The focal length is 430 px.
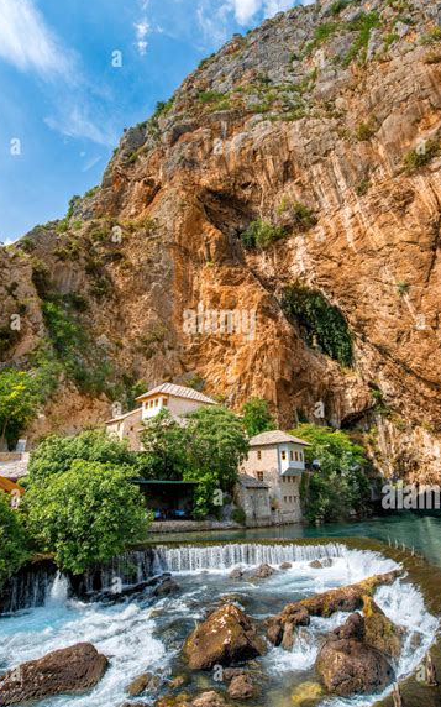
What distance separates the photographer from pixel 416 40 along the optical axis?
41.0 meters

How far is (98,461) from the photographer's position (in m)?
20.5

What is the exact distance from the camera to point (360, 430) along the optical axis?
165 ft

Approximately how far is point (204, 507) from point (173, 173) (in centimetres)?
4261

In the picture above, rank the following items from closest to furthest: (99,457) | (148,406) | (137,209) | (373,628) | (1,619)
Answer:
(373,628), (1,619), (99,457), (148,406), (137,209)

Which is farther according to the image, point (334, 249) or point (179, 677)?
point (334, 249)

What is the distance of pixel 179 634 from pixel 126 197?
59839mm

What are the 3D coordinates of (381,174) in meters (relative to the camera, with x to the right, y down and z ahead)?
(14.57, -16.21, 39.56)

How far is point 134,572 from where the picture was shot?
18673mm

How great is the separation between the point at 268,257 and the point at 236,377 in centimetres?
1463

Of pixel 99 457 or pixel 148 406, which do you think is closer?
pixel 99 457

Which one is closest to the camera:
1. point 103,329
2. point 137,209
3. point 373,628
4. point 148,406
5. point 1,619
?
point 373,628

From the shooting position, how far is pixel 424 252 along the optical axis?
37.0m

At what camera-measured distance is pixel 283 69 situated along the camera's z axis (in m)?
62.2

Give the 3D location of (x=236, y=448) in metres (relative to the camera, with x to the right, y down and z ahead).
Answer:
(1.13, 6.67, 30.68)

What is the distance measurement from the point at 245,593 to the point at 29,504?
368 inches

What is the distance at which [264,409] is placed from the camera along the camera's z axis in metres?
44.5

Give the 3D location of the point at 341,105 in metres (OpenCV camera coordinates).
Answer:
(12.67, -25.94, 45.63)

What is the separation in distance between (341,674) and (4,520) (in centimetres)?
1132

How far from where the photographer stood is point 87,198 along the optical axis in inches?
2842

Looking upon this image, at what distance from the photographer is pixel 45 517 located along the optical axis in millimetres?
16259

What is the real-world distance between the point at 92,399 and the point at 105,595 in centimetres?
2647

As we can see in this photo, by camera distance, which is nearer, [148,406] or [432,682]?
[432,682]
